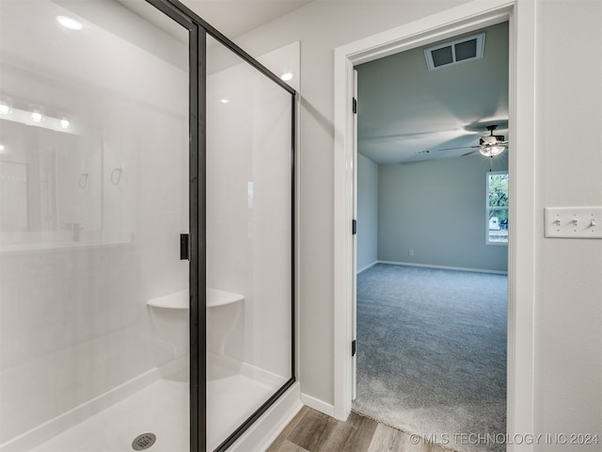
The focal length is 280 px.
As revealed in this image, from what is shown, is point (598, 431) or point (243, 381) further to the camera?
point (243, 381)

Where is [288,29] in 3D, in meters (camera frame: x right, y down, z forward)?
(-0.08, -1.29, 1.84)

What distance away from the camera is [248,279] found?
1679mm

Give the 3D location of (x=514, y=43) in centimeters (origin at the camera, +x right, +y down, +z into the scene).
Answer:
(93, -80, 123)

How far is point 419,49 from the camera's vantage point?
2225 mm

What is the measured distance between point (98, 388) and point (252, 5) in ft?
7.82

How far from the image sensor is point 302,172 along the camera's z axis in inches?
71.2

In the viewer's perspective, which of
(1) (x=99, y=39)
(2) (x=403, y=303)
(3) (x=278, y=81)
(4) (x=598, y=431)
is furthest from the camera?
(2) (x=403, y=303)

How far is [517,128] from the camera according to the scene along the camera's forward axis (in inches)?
47.9

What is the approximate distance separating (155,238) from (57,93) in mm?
762

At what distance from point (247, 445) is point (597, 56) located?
229 centimetres

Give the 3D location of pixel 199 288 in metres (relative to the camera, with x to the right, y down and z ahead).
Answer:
(-0.44, 0.27, 1.21)

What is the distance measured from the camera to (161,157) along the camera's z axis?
1.34 meters

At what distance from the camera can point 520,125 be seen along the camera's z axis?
1.21 meters

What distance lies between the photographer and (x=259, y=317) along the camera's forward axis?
1.76 meters

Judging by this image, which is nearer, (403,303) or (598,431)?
(598,431)

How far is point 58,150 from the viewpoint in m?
1.26

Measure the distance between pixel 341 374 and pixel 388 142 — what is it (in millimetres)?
4392

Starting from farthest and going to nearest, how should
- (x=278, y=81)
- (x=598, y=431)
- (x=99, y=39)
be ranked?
(x=278, y=81), (x=99, y=39), (x=598, y=431)

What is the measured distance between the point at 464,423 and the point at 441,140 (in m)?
4.53

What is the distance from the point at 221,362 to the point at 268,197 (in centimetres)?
94

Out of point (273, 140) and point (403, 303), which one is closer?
point (273, 140)

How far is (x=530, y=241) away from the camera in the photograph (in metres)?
1.20
